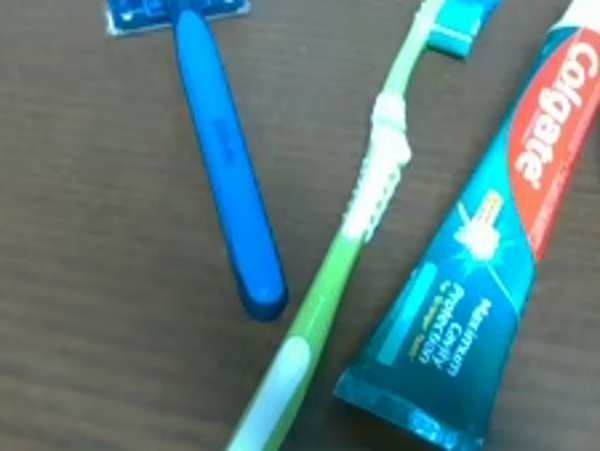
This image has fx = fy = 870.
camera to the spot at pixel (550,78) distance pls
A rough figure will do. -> About 0.23 metres.
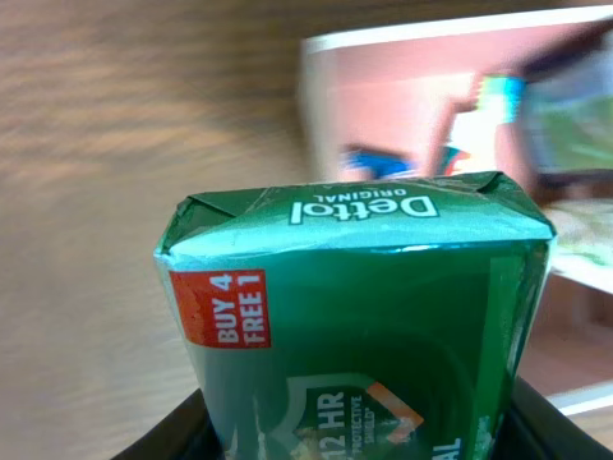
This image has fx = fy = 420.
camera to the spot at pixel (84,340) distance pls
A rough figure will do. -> About 0.27 metres.
